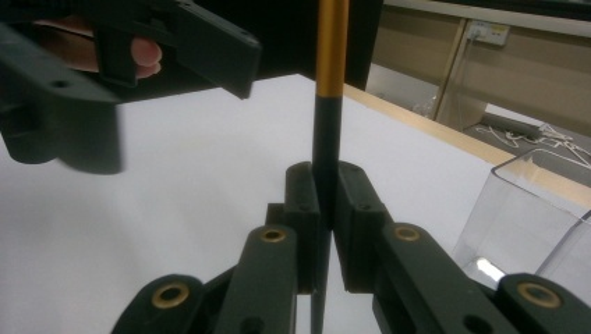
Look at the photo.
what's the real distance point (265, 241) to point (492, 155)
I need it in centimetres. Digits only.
45.2

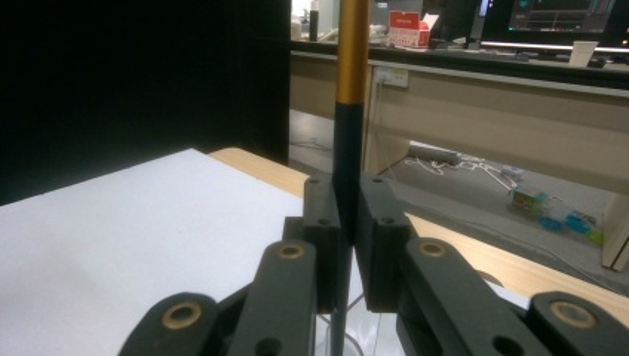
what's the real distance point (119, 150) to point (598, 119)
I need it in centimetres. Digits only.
153.6

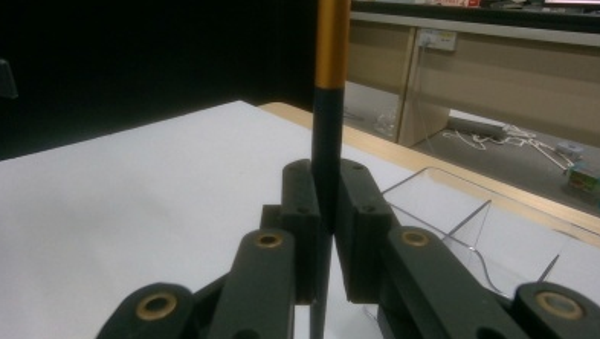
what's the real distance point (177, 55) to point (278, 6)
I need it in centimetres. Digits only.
54.1

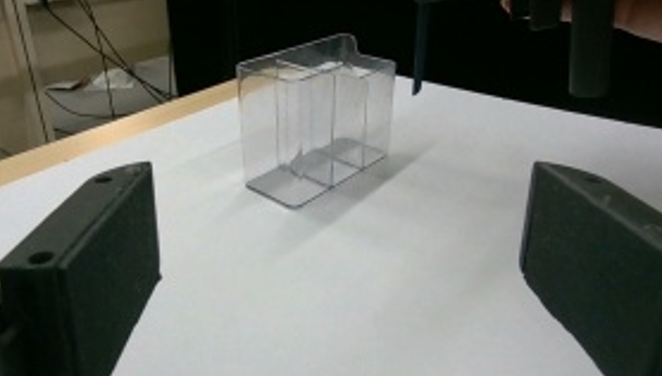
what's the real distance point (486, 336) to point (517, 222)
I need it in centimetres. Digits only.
12.4

